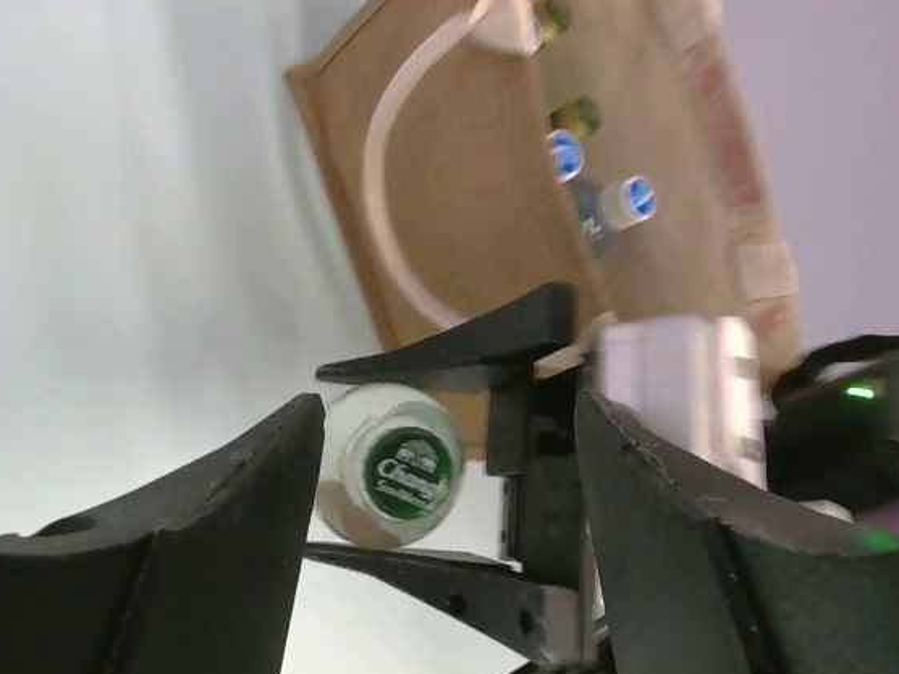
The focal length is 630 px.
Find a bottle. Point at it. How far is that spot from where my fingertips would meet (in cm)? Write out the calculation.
Where the fingertips would meet: at (447, 403), depth ≈ 14.9 cm
Bottle: at (393, 443), depth ≈ 22.4 cm
Forward = object depth − fingertip depth = 22.4 − 14.9 = 7.5 cm
Right of the fingertips ≈ -2.0 cm
Down from the fingertips ≈ 2.3 cm
Distance = √(forward² + right² + down²) = √(7.5² + (-2.0)² + 2.3²) = 8.1 cm
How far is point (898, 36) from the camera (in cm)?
65.0
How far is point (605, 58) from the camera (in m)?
0.45
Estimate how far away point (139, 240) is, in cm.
41.7
